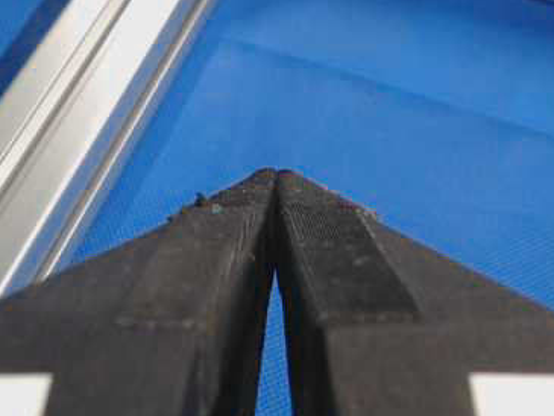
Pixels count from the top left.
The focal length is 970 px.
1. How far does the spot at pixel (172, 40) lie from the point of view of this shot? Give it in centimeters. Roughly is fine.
29 cm.
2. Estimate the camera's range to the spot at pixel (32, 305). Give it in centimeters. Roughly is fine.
8 cm.
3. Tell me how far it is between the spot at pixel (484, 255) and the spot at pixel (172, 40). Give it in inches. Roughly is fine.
4 in.
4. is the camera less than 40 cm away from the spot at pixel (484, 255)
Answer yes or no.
Yes.
